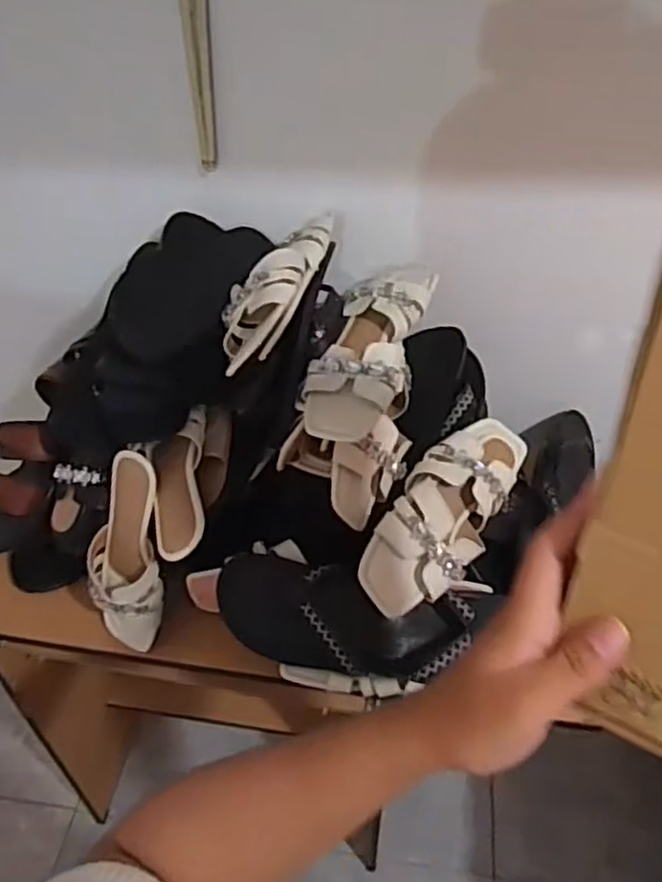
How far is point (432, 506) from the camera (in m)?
0.73
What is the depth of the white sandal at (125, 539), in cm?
76.6
